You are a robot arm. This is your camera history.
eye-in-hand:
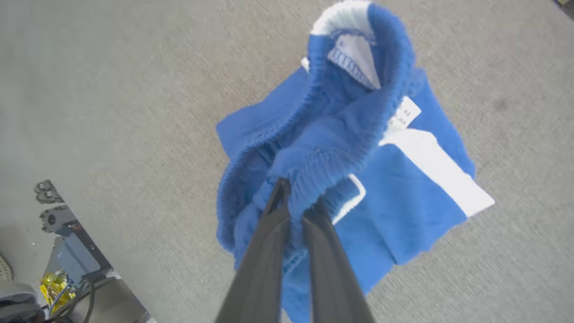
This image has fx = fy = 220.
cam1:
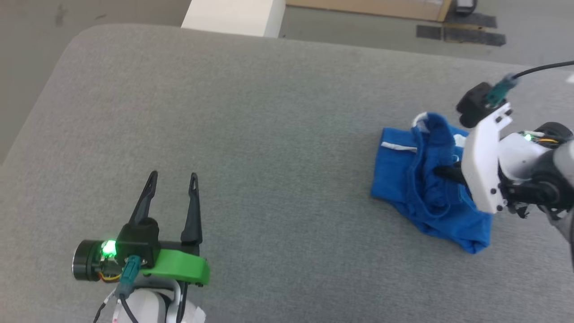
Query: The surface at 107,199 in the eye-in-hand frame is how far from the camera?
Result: 225 millimetres.
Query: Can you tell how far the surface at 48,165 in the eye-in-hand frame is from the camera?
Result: 248 millimetres.
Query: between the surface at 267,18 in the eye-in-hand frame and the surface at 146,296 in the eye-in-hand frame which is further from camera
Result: The surface at 146,296 in the eye-in-hand frame.
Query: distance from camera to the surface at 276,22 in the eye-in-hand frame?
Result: 189 millimetres.
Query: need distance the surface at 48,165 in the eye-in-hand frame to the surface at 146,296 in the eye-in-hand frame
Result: 191 millimetres.
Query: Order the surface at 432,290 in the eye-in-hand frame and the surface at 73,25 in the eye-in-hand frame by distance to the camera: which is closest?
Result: The surface at 432,290 in the eye-in-hand frame.
